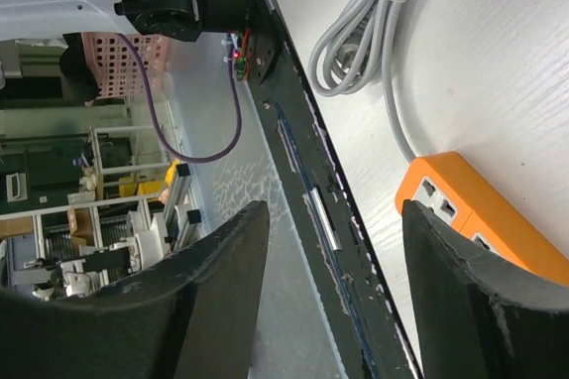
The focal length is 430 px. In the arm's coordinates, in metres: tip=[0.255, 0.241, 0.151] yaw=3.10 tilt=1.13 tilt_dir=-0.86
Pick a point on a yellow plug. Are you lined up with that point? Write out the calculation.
Yellow plug: pixel (443, 183)
Spot straight below the gripper: (557, 165)
Gap right in the picture ≈ -0.054 m
Gap up in the picture ≈ -0.015 m
Picture right, in the arm's axes = (cos(yaw), sin(yaw)) = (cos(3.10), sin(3.10)) = (-0.999, 0.042)
Picture up, in the arm's axes = (-sin(yaw), cos(yaw)) = (-0.042, -0.999)
Move = gap right × picture right + gap up × picture up = -0.054 × (-0.999, 0.042) + (-0.015) × (-0.042, -0.999) = (0.055, 0.013) m
Target = tip + move = (0.255, 0.241) + (0.055, 0.013) = (0.310, 0.254) m
Distance to move = √(0.055² + 0.013²) = 0.057 m
Lined up (within 0.02 m)? 0.057 ≥ 0.02, so no
